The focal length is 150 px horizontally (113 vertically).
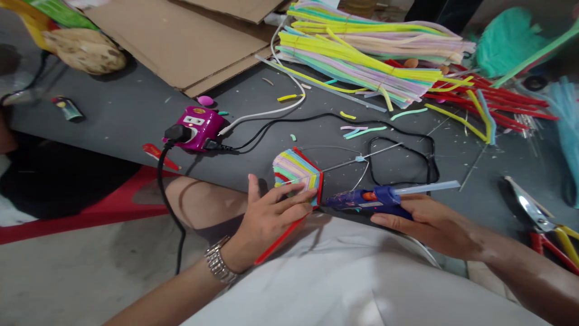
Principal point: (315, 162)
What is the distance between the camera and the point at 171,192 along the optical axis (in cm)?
27.2

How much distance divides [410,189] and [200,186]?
0.341 m

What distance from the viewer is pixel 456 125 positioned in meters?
0.285

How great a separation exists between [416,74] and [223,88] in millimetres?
361

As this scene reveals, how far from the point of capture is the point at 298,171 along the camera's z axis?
261mm

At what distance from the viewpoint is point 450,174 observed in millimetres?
262

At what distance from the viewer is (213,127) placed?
268mm

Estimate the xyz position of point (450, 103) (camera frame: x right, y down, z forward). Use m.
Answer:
(0.270, -0.156, 0.294)

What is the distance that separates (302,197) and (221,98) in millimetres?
305

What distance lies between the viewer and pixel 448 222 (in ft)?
0.495

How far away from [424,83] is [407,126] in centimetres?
9.2

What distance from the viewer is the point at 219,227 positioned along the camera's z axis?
12.17 inches

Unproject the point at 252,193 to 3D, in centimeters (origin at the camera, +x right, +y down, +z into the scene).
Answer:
(-9.7, 6.4, 22.8)

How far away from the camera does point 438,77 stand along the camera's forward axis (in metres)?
0.237

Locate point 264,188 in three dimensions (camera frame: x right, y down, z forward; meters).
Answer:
(-0.091, 0.063, 0.264)

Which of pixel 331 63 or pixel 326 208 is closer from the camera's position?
pixel 326 208

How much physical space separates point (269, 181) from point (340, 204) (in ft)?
0.448

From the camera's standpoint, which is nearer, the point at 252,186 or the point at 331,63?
the point at 252,186

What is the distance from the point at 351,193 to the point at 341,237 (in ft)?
0.337

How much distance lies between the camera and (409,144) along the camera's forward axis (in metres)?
0.276
